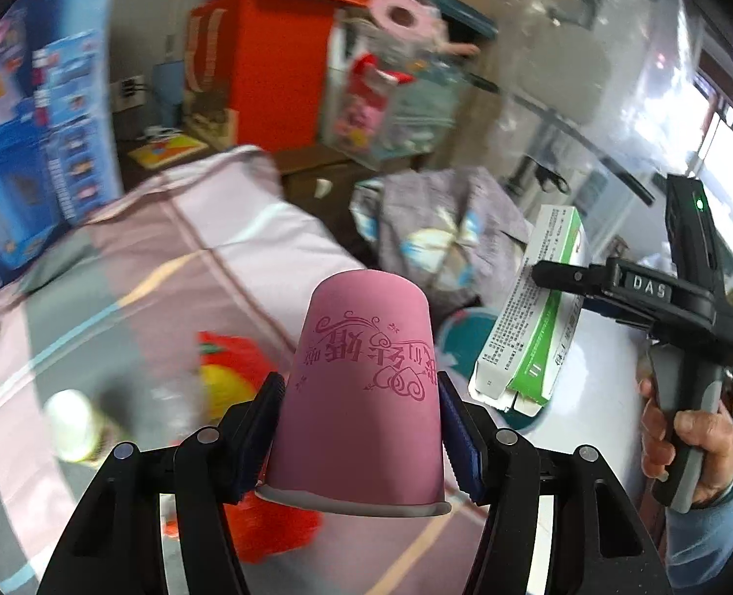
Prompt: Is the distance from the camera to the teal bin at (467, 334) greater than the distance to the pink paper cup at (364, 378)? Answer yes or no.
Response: Yes.

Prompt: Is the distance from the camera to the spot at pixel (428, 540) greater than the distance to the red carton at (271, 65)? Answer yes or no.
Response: No.

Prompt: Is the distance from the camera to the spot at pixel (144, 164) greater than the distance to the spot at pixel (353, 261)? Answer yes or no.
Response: Yes.

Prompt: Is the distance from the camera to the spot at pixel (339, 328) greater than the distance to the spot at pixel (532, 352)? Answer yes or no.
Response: No.

